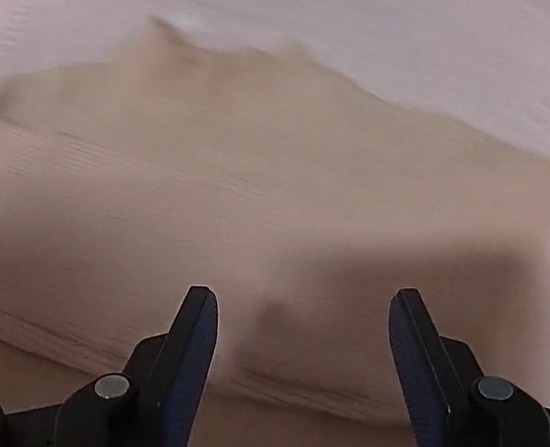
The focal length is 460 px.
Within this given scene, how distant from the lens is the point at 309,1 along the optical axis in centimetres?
39.2

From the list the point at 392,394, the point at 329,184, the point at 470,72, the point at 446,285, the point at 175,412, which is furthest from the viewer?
the point at 470,72

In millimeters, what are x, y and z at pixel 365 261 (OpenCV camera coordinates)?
(39, 17, 196)

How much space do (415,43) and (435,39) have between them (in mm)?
21

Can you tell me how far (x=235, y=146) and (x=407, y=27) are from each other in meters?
0.203

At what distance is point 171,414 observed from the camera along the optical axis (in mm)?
80

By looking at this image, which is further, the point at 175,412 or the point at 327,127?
the point at 327,127

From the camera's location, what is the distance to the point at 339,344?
17.8 centimetres

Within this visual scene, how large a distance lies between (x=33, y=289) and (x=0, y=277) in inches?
0.92

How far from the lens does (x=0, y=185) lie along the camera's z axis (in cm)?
23.6

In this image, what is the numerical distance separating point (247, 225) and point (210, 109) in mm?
111

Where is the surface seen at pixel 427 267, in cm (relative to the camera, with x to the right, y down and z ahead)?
(6.6, 2.0, 19.5)

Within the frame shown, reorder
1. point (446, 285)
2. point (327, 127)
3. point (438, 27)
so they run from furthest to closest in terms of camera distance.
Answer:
point (438, 27) → point (327, 127) → point (446, 285)

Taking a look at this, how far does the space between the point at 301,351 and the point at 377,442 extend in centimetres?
4.7

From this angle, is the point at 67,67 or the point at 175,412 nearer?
the point at 175,412

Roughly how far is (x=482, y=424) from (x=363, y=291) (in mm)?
118

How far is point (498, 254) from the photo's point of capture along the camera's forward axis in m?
0.198

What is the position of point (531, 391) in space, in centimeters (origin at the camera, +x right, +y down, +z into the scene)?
(10.5, 7.3, 16.4)

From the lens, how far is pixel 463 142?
0.812ft

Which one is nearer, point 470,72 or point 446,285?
point 446,285

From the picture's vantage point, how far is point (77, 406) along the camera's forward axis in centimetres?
7.3

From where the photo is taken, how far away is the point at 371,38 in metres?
0.342

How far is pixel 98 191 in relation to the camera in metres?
0.229
